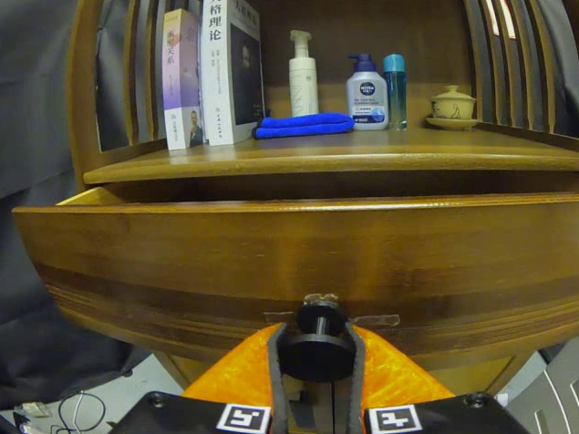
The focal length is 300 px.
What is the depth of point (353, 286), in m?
0.145
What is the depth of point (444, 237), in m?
0.132
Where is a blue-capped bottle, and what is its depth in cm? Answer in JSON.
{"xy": [366, 82], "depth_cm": 40.0}
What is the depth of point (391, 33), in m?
0.461
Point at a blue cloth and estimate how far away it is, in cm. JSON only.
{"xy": [321, 123], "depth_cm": 39.3}
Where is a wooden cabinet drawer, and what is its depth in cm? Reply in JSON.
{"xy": [483, 263], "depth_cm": 13.6}
